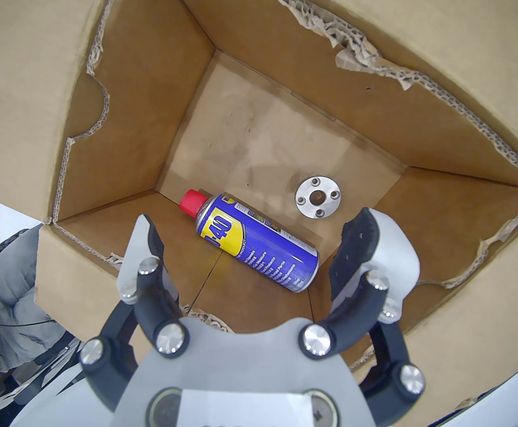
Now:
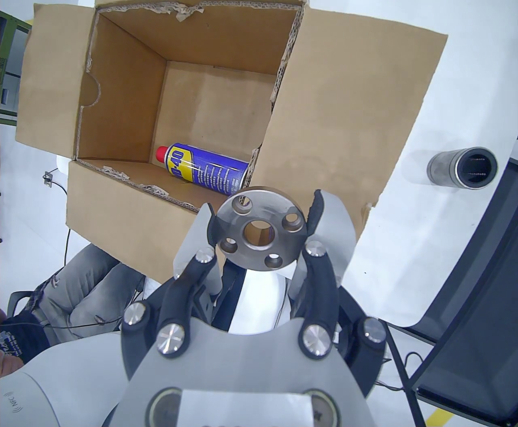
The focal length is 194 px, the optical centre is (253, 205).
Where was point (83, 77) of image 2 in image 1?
[79, 82]
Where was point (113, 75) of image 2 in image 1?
[136, 75]
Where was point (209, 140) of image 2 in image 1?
[257, 193]
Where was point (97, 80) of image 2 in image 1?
[105, 87]
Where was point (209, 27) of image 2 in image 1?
[369, 91]
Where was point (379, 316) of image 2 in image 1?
hidden
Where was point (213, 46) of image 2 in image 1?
[332, 93]
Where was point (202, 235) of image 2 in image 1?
moved
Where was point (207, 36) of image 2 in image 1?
[344, 88]
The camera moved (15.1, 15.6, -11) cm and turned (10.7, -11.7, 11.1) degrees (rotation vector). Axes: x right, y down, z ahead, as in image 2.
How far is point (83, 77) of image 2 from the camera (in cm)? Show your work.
Same point in image 1: (79, 82)
Lens distortion: too large to triangulate
Depth by eye ~ 27.0 cm
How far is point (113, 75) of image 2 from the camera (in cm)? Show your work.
Same point in image 1: (136, 75)
Lens distortion: too large to triangulate
Depth by eye ~ 30.5 cm
